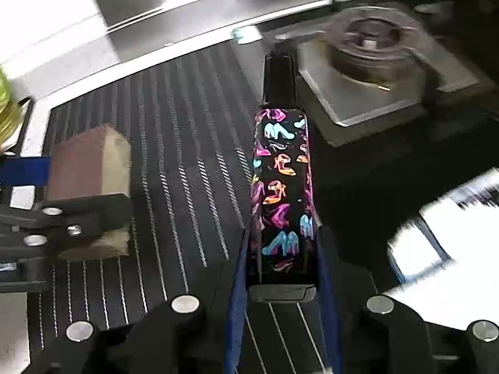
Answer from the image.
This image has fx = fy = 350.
The slim black bottle is approximately 0.022 m in width.
From the stove burner @ (370,41) to the mat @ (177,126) it is 0.240 m.
The printed white box @ (461,217) and the slim black bottle @ (282,183) sit about 0.213 m from each other.
